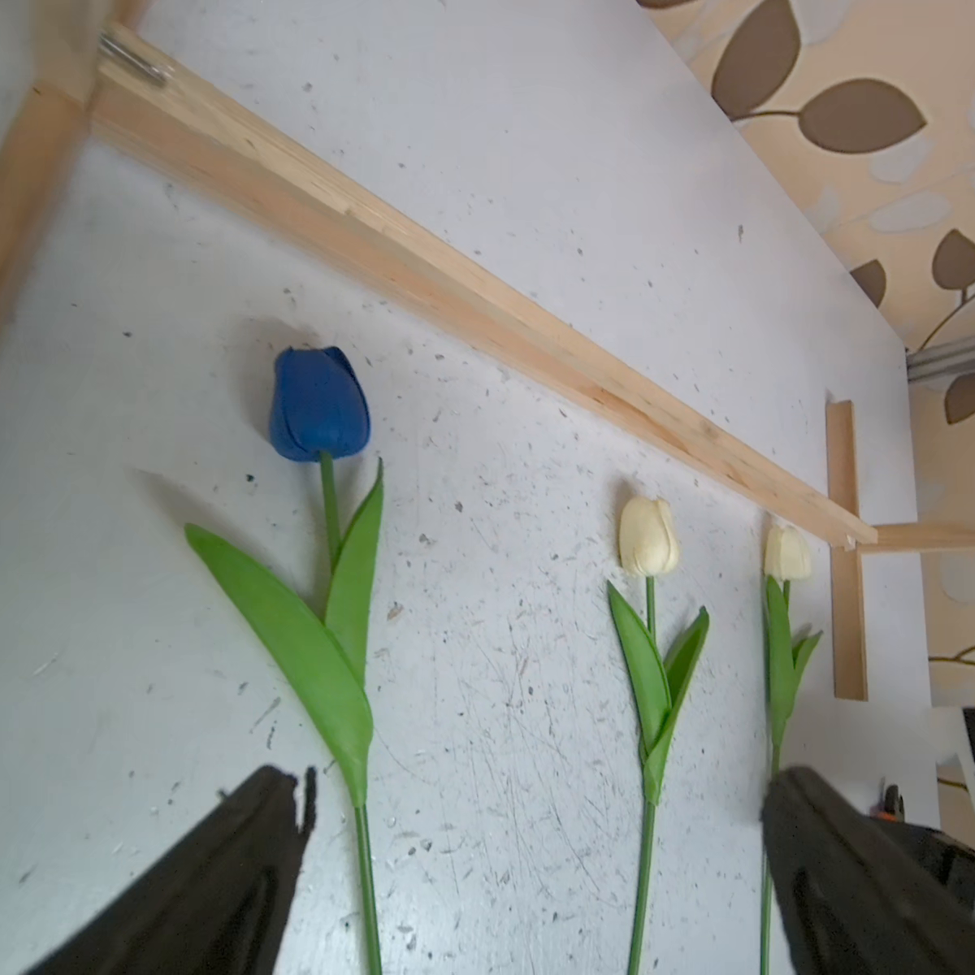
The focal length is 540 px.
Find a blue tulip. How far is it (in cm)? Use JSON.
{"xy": [319, 418], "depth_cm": 19.7}
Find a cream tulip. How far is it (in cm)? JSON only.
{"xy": [649, 546], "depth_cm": 30.9}
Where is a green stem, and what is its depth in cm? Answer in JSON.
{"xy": [649, 807], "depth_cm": 31.3}
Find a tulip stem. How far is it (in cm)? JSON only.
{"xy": [330, 492], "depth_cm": 21.0}
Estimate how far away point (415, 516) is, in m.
0.248
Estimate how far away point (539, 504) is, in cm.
29.7
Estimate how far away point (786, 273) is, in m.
0.552
